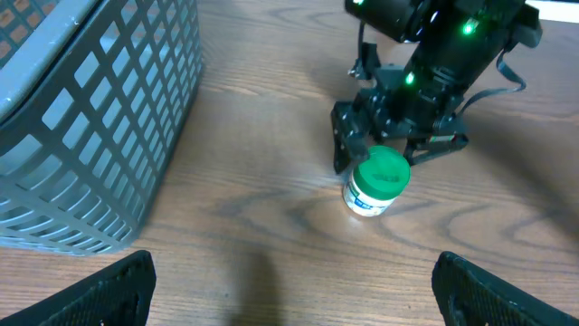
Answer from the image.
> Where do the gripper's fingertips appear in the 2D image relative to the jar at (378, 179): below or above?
Below
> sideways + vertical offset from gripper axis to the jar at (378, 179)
Right 9.9 centimeters, down 9.2 centimeters
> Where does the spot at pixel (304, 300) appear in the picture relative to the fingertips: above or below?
Below
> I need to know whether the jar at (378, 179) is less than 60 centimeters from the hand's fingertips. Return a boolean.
True
